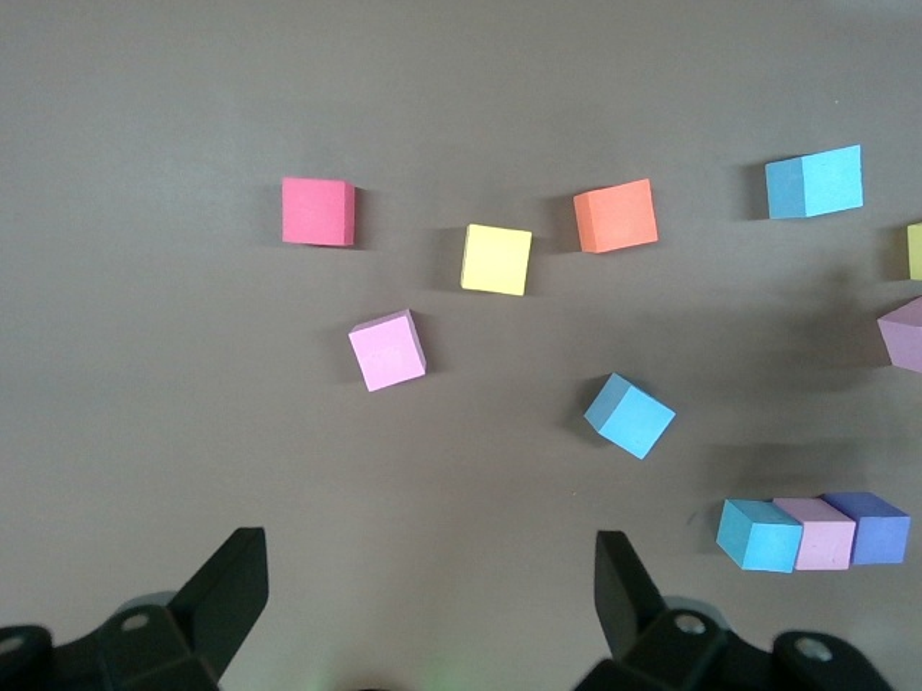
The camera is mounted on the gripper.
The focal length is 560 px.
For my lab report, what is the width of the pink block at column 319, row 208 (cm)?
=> 6.5 cm
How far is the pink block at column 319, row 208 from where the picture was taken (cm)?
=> 52.5 cm
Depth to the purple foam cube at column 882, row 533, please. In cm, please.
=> 62.5 cm
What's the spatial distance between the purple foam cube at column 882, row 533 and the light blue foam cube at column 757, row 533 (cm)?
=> 14.4 cm
